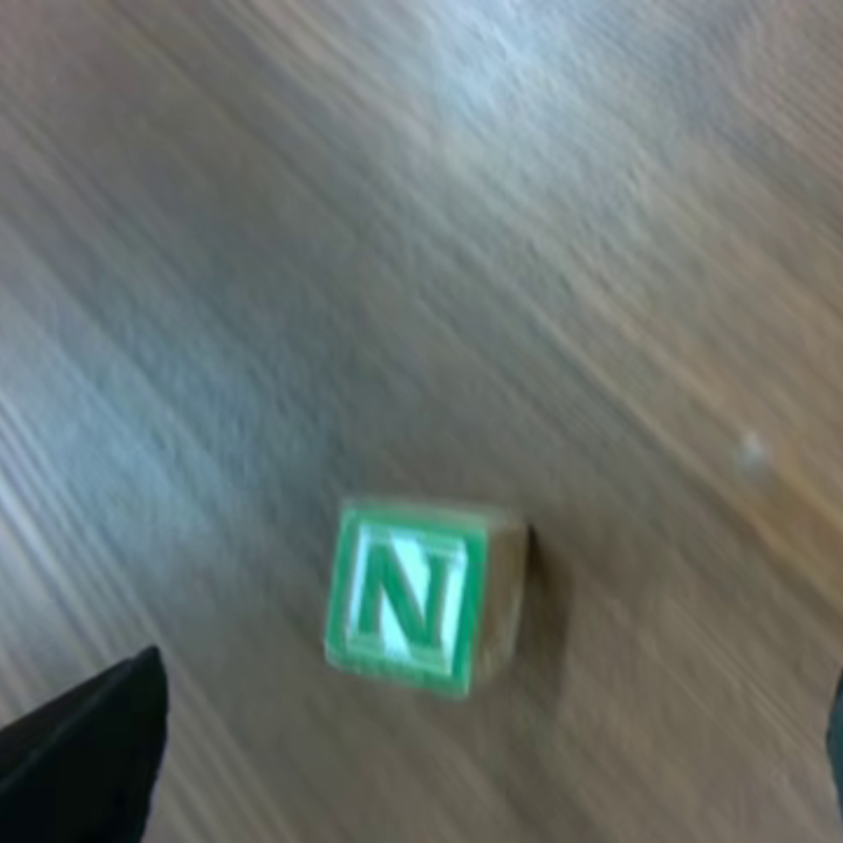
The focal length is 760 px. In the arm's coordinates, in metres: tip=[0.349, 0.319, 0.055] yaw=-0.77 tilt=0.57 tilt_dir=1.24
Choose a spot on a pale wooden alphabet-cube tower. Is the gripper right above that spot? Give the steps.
Pale wooden alphabet-cube tower: at (429, 558)
Spot straight below the gripper: (582, 611)
Offset right in the image ~ -0.022 m
Offset up in the image ~ 0.014 m
Image right, in the arm's axes = (cos(yaw), sin(yaw)) = (cos(-0.77), sin(-0.77)) = (0.718, -0.696)
Image up, in the arm's axes = (-sin(yaw), cos(yaw)) = (0.696, 0.718)
Move = offset right * image right + offset up * image up = -0.022 * (0.718, -0.696) + 0.014 * (0.696, 0.718) = (-0.006, 0.025) m
New position = tip + move = (0.349, 0.319) + (-0.006, 0.025) = (0.343, 0.344) m
Length of the move = sqrt((-0.006)**2 + 0.025**2) = 0.026 m
Lined up (within 0.02 m)? 0.026 >= 0.02, so no
